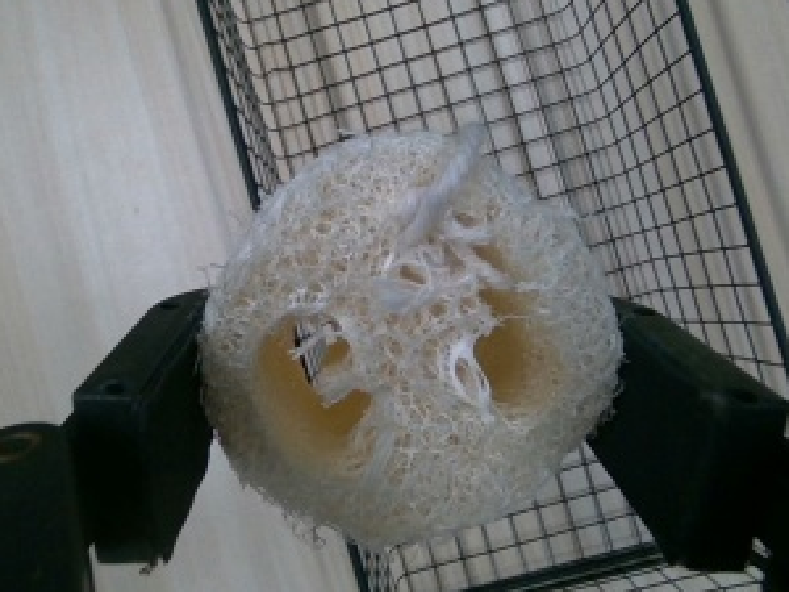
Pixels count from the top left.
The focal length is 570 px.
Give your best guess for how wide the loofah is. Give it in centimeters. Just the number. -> 5.3
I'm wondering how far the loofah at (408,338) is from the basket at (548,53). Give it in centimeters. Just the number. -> 22.8
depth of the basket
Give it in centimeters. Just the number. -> 25.3
